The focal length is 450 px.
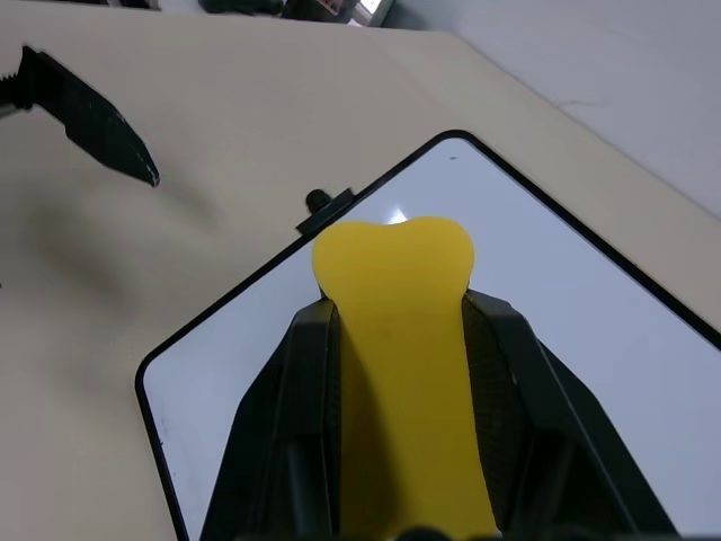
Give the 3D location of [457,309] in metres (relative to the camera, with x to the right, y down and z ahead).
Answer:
(0.023, 0.009, 0.097)

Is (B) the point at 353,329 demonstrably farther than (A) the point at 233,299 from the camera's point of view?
No

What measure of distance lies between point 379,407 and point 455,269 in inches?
1.37

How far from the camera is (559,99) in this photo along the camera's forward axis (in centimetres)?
58.4

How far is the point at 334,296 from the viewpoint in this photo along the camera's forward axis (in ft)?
0.323

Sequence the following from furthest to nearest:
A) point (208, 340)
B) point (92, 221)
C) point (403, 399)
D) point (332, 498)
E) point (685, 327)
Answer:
point (92, 221)
point (208, 340)
point (685, 327)
point (403, 399)
point (332, 498)

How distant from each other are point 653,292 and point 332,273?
0.339 ft

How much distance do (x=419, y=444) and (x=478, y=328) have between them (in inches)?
1.05

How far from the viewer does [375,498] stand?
8.7 centimetres

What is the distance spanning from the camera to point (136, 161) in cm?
19.6

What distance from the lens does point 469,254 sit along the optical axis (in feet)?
0.341

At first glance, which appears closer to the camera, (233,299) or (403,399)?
(403,399)

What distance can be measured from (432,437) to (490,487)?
0.056 ft

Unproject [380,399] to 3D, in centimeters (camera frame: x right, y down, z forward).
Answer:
(0.5, 2.7, 9.3)

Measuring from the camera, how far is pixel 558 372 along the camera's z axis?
0.071m

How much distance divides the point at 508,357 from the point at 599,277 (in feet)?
0.290

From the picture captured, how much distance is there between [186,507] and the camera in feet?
0.547

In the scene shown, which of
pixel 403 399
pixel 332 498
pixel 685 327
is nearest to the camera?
pixel 332 498

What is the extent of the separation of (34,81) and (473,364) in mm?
238

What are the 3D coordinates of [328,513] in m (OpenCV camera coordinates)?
(-0.004, 0.036, 0.066)

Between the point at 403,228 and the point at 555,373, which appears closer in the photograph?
the point at 555,373

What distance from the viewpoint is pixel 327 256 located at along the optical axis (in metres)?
0.102

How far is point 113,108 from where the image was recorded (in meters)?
0.203
